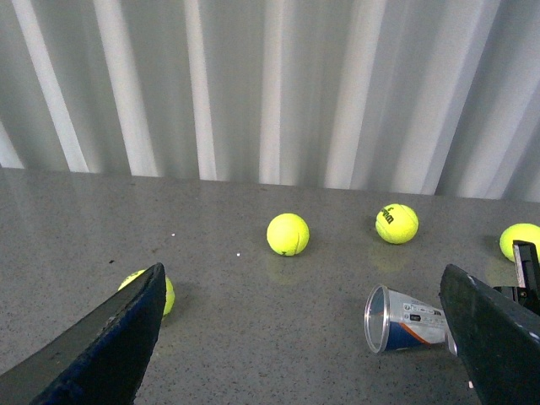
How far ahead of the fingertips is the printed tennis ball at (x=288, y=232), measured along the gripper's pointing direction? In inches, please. 13.8 inches
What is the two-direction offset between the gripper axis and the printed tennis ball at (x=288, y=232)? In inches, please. 0.8 inches right; 8.8 inches down
